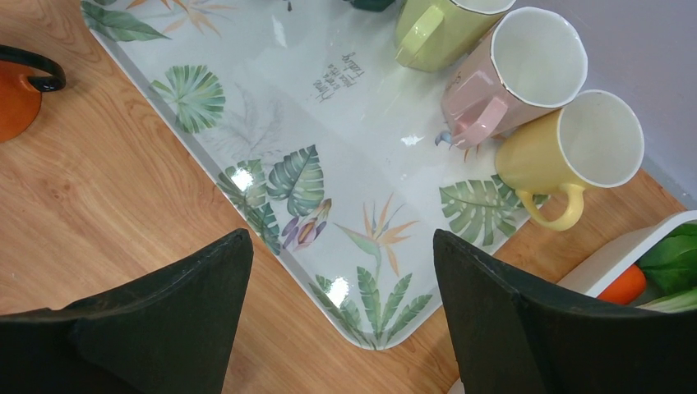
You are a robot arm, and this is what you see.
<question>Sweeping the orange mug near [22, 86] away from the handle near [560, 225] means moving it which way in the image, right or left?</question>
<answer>left</answer>
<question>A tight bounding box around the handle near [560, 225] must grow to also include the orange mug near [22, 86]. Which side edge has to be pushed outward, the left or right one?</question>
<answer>left</answer>
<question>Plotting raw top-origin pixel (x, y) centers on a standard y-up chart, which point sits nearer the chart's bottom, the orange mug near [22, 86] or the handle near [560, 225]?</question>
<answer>the orange mug</answer>
